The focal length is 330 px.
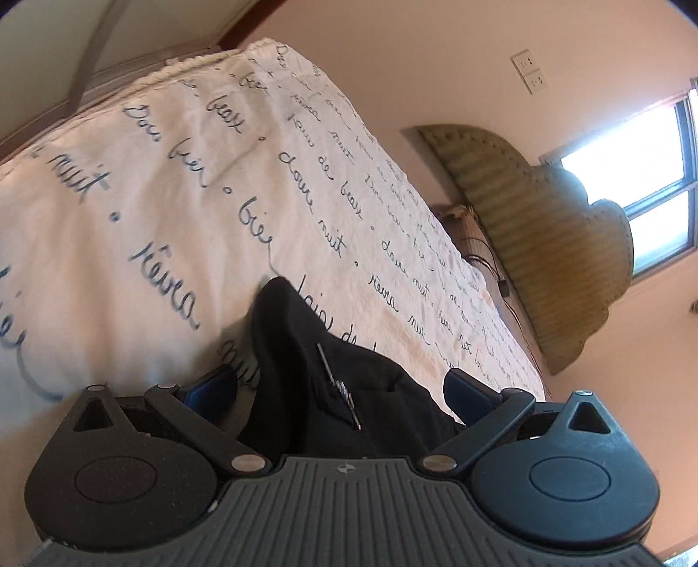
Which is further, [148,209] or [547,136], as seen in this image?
[547,136]

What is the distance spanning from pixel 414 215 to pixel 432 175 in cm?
97.0

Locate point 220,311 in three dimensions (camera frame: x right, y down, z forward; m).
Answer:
(-0.055, 0.008, 0.138)

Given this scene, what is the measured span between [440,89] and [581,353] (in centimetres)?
219.8

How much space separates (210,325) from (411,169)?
1.318 metres

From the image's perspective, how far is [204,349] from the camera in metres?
0.125

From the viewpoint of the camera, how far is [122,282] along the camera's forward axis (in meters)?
0.102

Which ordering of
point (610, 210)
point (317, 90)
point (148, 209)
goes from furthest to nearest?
1. point (610, 210)
2. point (317, 90)
3. point (148, 209)

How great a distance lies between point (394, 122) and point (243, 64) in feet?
3.533

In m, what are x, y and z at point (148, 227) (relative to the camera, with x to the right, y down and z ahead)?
(-0.083, -0.028, 0.119)

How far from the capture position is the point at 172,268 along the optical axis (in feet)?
0.406

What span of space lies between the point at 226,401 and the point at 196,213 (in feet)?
0.293

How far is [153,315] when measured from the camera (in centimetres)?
10.9

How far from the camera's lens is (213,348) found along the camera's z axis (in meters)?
0.129

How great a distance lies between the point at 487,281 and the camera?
1.075 meters

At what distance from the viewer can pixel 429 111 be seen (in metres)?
1.098

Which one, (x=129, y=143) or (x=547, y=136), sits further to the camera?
(x=547, y=136)

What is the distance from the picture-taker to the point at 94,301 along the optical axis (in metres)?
0.090

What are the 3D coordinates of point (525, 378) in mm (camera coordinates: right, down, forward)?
(500, 232, 765)

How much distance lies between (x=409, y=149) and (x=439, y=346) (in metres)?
1.112

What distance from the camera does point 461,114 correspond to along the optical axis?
3.550ft

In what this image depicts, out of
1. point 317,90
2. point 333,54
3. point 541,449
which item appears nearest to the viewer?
point 541,449

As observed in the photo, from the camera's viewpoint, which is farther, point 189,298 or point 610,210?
point 610,210
